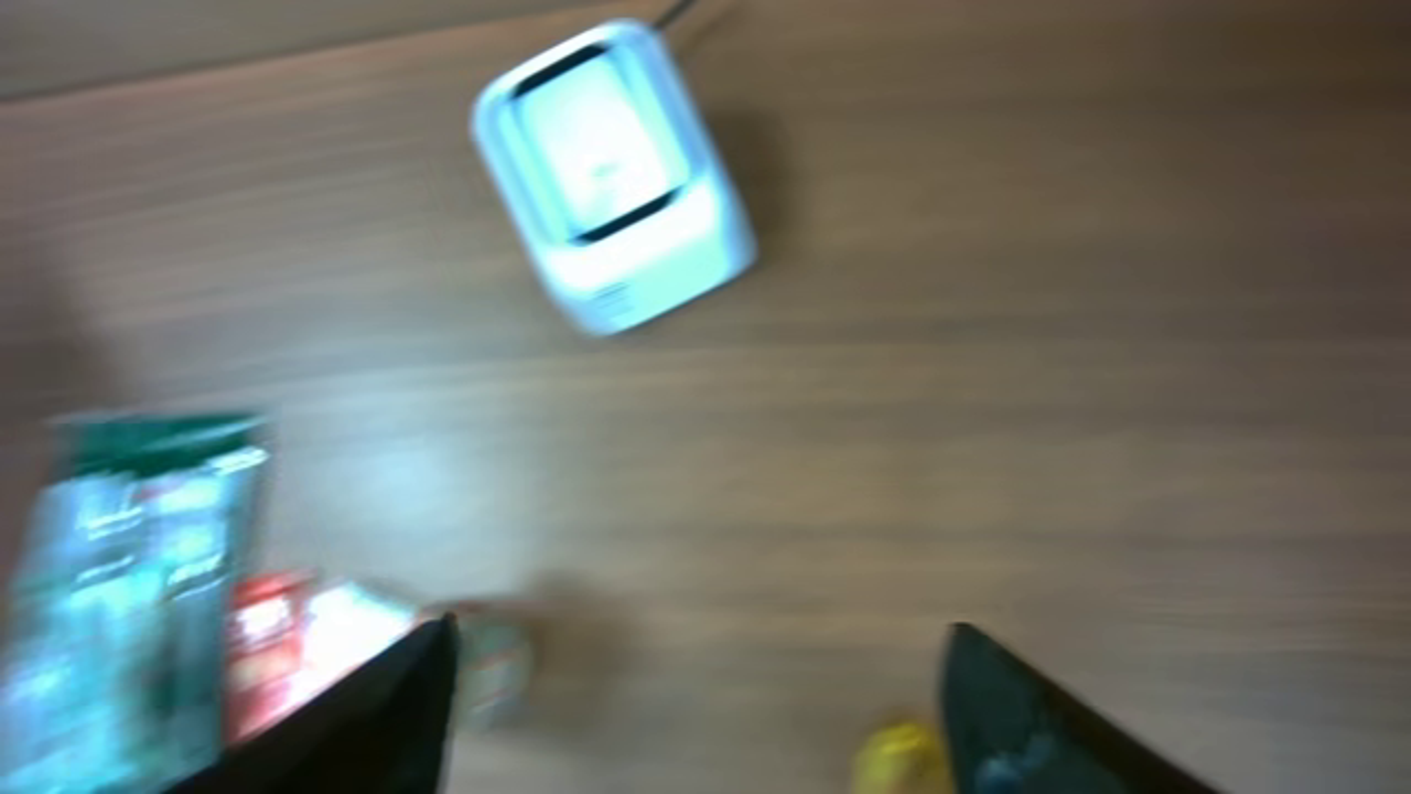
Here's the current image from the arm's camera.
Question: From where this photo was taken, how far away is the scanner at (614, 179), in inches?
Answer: 13.6 in

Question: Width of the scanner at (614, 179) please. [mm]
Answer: 103 mm

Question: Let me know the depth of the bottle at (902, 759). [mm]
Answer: 325 mm

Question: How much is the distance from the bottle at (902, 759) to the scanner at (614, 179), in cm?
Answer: 30.2 cm

